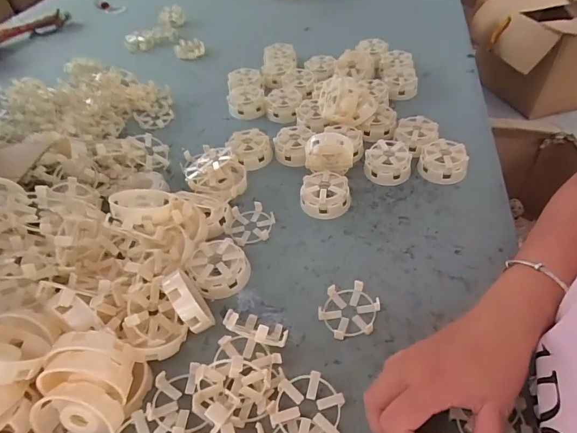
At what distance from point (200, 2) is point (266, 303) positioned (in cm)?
99.2

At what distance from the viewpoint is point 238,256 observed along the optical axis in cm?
43.1

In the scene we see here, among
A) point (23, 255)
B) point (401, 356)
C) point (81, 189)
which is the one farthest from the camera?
point (81, 189)

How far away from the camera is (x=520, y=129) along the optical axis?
1039mm

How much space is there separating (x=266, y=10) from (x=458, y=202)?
85.7 cm

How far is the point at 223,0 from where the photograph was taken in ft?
3.63

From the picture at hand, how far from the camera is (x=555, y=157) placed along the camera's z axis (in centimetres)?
101.8

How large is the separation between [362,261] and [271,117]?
1.086 ft

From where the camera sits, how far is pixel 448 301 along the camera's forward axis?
0.39 m

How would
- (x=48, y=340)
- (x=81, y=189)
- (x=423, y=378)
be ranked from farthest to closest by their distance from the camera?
(x=81, y=189)
(x=48, y=340)
(x=423, y=378)

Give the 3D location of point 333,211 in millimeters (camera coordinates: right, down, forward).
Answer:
(60, -6, 488)

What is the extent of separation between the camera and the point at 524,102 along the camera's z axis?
152.3 cm

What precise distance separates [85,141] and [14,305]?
272mm

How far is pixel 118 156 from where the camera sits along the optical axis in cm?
58.5

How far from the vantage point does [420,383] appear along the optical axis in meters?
0.27

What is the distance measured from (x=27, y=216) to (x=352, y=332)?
1.206 feet

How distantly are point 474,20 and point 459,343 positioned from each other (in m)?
1.82

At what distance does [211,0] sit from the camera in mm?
1110

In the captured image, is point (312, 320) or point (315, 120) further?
point (315, 120)

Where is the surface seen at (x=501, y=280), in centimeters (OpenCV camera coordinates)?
(19.6, 5.9, 32.3)

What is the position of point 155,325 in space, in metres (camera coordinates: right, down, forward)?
(-0.128, 0.108, 0.379)

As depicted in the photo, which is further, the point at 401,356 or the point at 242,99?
the point at 242,99

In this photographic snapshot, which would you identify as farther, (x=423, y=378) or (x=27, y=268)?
(x=27, y=268)
